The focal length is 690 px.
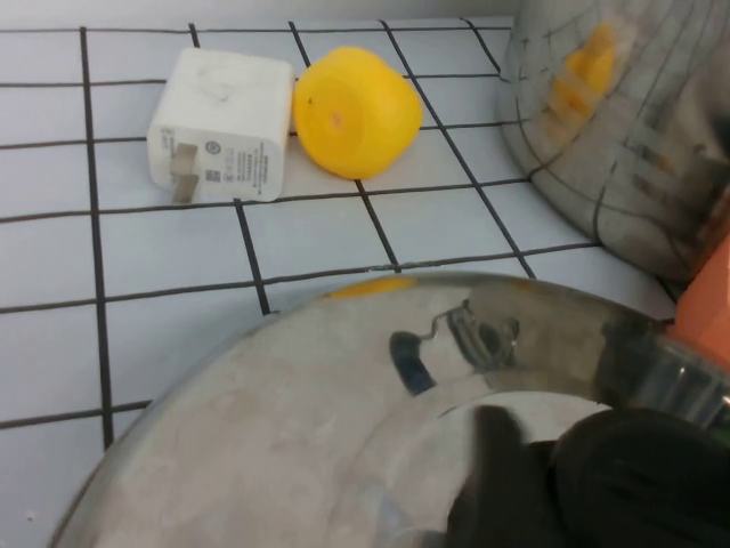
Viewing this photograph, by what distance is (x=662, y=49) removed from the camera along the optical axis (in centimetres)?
21.2

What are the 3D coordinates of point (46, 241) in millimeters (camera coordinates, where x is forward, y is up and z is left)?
(217, 13, 98)

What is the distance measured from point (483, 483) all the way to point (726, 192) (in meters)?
0.179

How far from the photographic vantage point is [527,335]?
18.0cm

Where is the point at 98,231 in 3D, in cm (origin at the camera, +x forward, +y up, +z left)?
(22.4, 1.7, 8.5)

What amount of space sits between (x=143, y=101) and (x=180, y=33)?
0.212 feet

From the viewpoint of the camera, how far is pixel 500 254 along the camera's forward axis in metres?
0.247

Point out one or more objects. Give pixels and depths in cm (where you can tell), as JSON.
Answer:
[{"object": "knob", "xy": [639, 481]}, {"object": "lid", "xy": [286, 424]}, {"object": "pot", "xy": [616, 137], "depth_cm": 23.7}]

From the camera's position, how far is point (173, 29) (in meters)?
0.330

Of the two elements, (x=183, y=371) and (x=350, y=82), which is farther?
(x=350, y=82)

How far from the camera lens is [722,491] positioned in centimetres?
10.0

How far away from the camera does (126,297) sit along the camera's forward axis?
0.206 metres

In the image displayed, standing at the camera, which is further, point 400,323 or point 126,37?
point 126,37

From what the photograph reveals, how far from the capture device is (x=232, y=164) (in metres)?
0.234

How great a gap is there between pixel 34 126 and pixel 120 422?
138 mm

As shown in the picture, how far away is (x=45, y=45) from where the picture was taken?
0.300 meters

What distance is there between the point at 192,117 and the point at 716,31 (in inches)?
6.32

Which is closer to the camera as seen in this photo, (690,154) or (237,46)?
(690,154)
